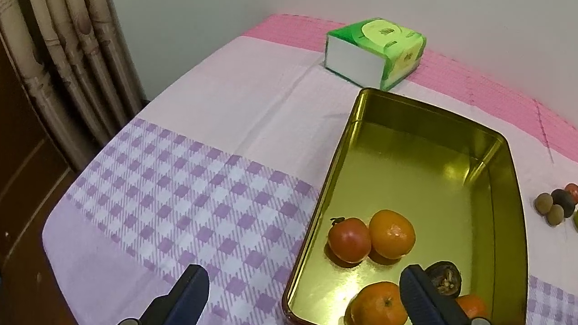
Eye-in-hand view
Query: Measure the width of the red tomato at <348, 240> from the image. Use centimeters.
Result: 3.5 cm
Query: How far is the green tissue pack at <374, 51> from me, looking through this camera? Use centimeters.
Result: 31.0 cm
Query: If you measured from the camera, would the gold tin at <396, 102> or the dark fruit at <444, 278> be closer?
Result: The dark fruit
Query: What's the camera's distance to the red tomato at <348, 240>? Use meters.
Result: 0.204 m
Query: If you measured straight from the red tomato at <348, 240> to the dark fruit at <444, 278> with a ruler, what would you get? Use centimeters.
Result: 8.2 cm
